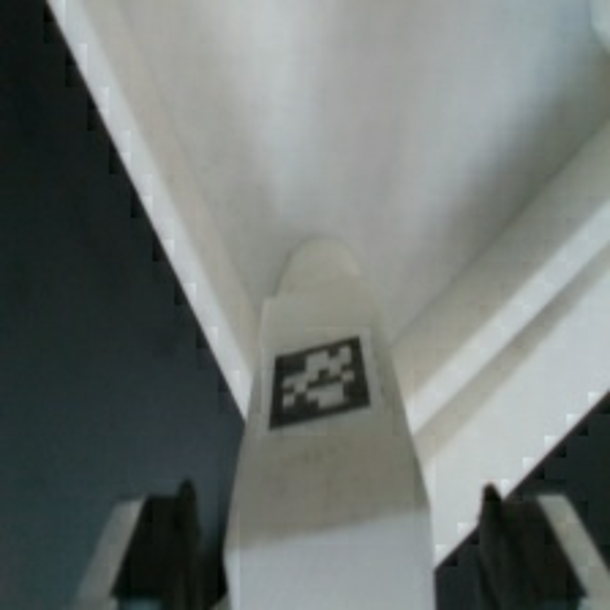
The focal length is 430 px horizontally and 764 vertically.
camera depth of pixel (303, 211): 0.148 m
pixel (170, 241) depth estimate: 0.124 m
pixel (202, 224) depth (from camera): 0.145 m
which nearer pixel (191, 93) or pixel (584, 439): pixel (191, 93)
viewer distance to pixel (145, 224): 0.149 m
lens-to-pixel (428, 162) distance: 0.144 m
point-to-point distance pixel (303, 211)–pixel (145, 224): 0.055 m
